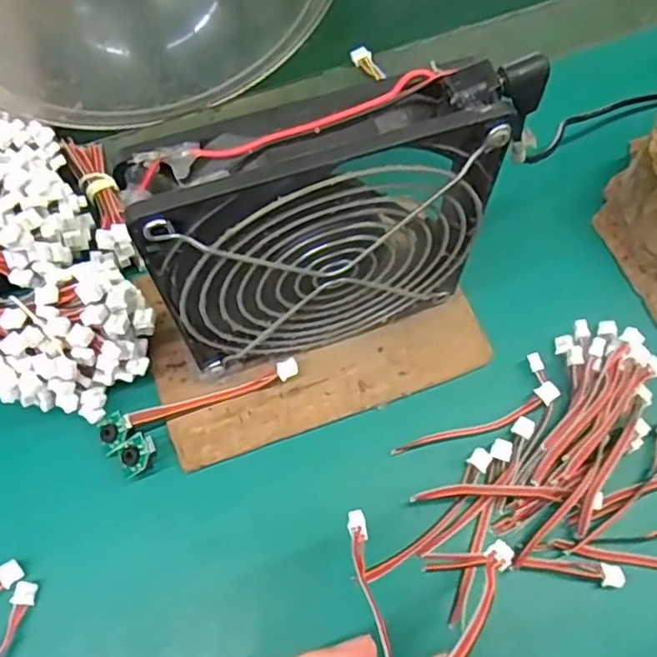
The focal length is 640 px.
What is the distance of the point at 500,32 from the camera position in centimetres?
37.2

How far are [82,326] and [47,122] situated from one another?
0.126 m

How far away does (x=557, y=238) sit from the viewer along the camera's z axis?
1.034 feet

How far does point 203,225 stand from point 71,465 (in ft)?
0.468

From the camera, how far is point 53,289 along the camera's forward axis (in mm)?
261

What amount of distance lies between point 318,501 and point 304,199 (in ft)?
0.424

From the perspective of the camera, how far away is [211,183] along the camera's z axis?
180mm

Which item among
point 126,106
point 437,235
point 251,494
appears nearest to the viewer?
point 437,235

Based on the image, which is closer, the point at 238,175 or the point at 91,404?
the point at 238,175

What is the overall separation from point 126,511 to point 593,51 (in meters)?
0.361

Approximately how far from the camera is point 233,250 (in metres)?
0.197

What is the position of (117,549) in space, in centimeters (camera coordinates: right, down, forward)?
(-8.5, 8.8, 25.5)

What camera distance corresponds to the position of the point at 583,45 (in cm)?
37.9

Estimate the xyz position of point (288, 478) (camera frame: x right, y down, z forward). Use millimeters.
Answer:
(-17, 62, 263)

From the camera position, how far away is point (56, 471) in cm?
27.1

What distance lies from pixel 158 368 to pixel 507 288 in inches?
6.53

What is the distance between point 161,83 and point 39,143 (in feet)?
0.234

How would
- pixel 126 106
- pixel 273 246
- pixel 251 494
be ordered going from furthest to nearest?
pixel 126 106, pixel 251 494, pixel 273 246

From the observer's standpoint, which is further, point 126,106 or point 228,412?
point 126,106

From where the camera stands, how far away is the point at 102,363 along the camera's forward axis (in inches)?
10.17

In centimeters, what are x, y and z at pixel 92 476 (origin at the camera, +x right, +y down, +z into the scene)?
(-9.9, 6.2, 26.8)

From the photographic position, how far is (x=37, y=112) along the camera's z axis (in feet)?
1.024

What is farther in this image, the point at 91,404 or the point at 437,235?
the point at 91,404
